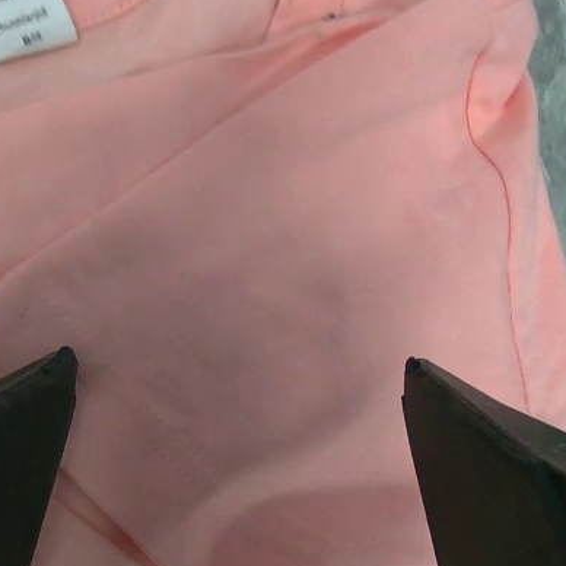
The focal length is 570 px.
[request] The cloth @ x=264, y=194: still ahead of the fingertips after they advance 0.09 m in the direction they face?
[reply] No
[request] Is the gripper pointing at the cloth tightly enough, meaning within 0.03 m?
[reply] Yes
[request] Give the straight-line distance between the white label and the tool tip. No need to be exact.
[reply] 0.12 m, roughly.
